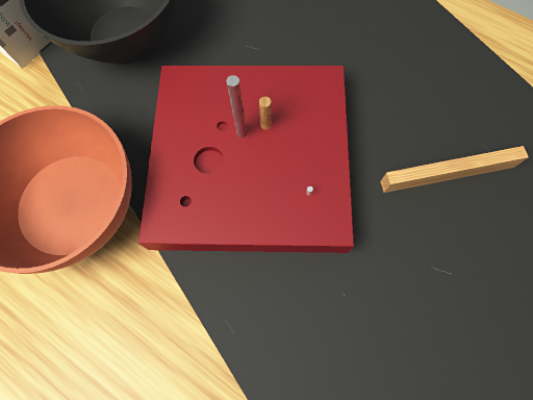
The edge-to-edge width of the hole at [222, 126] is 0.8cm.
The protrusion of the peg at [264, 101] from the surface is 3.1cm.
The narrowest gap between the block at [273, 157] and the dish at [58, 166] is 0.9cm.
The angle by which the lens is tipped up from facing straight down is 19 degrees.
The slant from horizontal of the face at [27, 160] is 60 degrees.
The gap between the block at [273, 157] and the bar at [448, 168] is 2.8cm.
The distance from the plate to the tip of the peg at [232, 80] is 6.4cm.
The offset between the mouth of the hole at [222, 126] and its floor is 0.4cm.
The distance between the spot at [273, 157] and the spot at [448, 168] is 12.9cm.
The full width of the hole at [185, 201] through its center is 0.8cm.
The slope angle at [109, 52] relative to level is 69 degrees.
